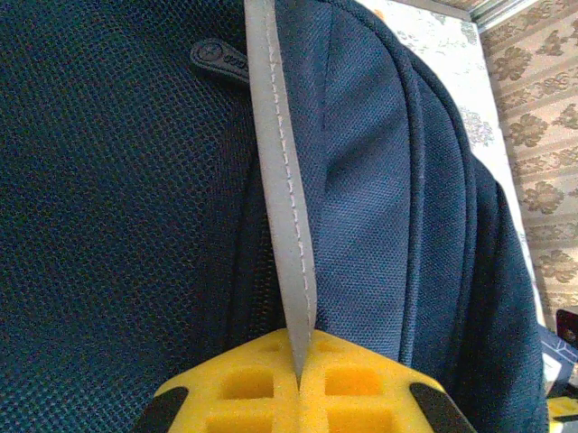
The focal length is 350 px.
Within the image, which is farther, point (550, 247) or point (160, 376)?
point (550, 247)

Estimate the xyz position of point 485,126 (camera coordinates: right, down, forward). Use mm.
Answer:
(367, -172, 663)

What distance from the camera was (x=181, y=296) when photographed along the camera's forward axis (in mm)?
93

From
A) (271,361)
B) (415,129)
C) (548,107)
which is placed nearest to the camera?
(271,361)

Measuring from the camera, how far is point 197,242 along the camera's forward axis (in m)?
0.097

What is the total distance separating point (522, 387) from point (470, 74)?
2.242 ft

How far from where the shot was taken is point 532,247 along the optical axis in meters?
0.734

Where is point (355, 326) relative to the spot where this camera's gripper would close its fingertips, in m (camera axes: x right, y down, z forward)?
(0.016, -0.004, 0.003)

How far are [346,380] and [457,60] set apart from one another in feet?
2.348

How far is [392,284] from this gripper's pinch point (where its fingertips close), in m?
0.033

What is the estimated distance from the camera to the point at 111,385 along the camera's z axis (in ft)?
0.275

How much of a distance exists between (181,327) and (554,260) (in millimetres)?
831

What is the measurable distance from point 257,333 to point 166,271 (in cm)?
2.9

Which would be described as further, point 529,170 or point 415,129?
point 529,170

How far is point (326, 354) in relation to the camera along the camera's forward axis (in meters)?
0.075

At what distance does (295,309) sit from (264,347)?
0.015 m

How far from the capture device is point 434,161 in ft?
0.421

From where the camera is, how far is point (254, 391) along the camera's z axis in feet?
0.234

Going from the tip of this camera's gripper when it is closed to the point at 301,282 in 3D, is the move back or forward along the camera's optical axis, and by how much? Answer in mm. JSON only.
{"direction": "back", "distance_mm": 21}

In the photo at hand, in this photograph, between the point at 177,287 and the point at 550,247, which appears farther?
the point at 550,247

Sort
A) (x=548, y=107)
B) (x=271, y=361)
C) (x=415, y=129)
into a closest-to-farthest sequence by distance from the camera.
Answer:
(x=271, y=361), (x=415, y=129), (x=548, y=107)

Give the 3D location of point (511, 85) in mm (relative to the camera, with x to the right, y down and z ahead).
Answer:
(456, -274, 722)

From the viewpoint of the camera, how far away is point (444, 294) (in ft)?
0.394

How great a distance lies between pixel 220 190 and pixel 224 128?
1.9 centimetres

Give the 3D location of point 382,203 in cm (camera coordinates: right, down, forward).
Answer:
(2.8, -0.4, 11.0)

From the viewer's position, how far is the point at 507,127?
740 millimetres

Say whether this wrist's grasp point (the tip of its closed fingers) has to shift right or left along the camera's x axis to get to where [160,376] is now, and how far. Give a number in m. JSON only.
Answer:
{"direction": "left", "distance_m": 0.035}
